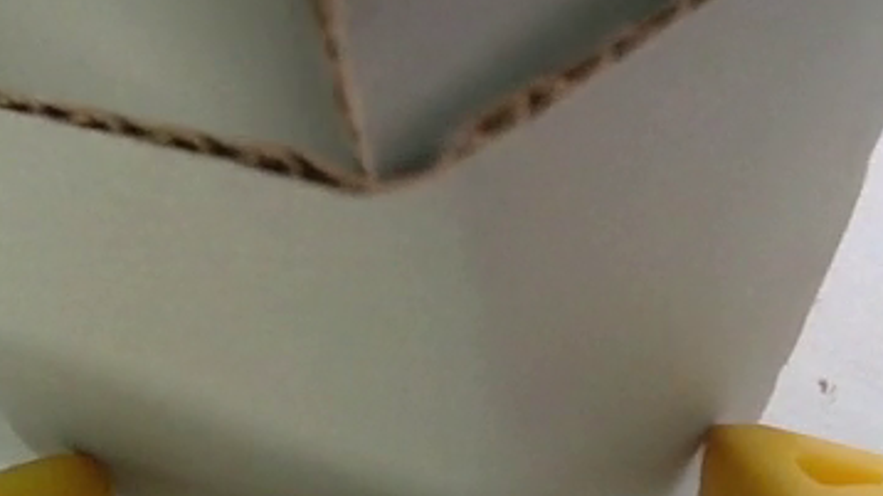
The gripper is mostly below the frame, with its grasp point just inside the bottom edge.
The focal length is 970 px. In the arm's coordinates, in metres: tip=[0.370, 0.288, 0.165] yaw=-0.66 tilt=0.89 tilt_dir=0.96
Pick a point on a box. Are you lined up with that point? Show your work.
Box: at (398, 267)
Going straight down, the gripper lands at: (387, 483)
Offset right in the picture ≈ 0.003 m
Offset up in the picture ≈ 0.009 m
Picture right, in the arm's axes = (cos(yaw), sin(yaw)) = (cos(-0.66), sin(-0.66)) = (0.790, -0.613)
Picture up, in the arm's axes = (-sin(yaw), cos(yaw)) = (0.613, 0.790)
Move = offset right * picture right + offset up * picture up = 0.003 * (0.790, -0.613) + 0.009 * (0.613, 0.790) = (0.008, 0.005) m
Target = tip + move = (0.370, 0.288) + (0.008, 0.005) = (0.378, 0.293) m
Distance to move = sqrt(0.008^2 + 0.005^2) = 0.009 m
Lined up (within 0.02 m)? 0.009 < 0.02, so yes
